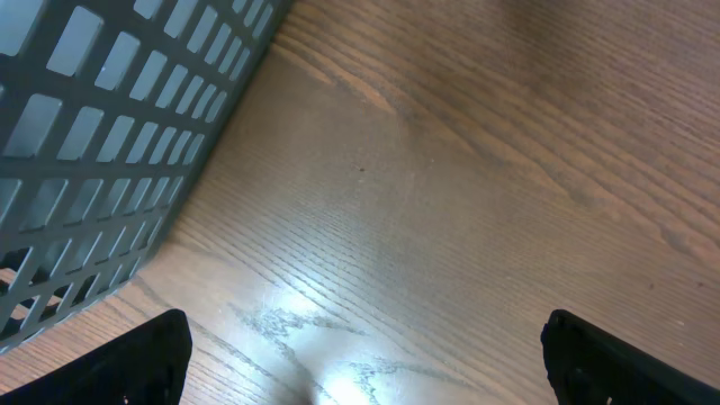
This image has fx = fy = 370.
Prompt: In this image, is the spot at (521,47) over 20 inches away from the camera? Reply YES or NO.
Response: NO

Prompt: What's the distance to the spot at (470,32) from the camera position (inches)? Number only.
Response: 12.2

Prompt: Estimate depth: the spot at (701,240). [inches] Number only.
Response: 11.8

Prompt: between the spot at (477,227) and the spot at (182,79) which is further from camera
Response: spot at (477,227)

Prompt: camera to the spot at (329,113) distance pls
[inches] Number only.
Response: 12.6

